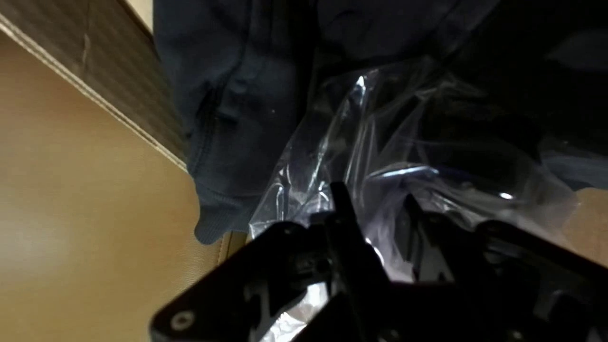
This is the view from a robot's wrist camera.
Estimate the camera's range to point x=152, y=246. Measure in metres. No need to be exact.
approximately 0.33 m

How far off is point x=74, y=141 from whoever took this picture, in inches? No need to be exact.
approximately 14 in

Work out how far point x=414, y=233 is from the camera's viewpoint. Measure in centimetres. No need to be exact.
approximately 13 cm

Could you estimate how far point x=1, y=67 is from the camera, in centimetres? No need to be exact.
approximately 40 cm

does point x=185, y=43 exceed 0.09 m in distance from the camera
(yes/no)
yes

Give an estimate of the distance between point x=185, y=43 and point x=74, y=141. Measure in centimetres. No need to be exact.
approximately 25 cm

